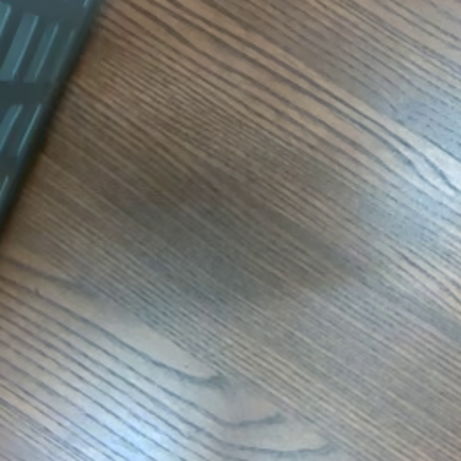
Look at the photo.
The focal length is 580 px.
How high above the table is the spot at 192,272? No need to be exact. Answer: 0 mm
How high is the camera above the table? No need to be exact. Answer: 296 mm
